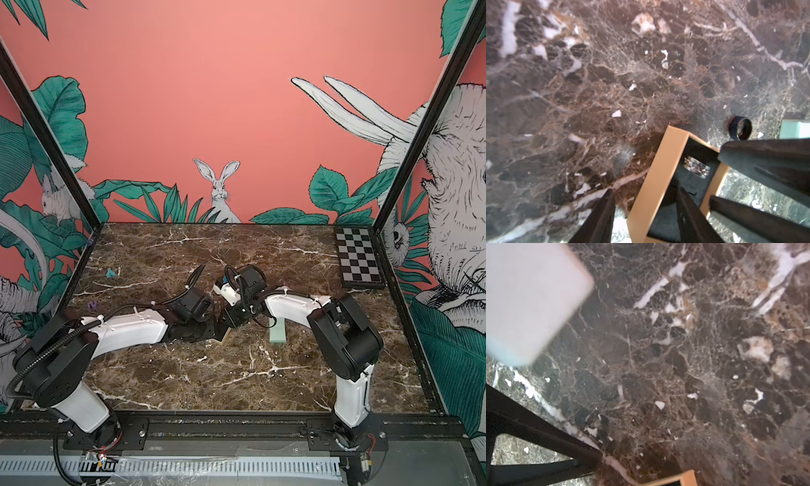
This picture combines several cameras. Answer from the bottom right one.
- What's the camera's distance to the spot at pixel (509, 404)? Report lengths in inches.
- 4.5 inches
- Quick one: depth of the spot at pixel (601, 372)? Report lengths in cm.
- 16.3 centimeters
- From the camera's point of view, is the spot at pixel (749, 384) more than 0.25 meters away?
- no
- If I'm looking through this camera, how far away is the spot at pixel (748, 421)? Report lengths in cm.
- 11.9 centimeters
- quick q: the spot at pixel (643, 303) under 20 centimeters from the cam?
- yes
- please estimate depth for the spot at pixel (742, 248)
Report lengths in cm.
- 14.2 centimeters
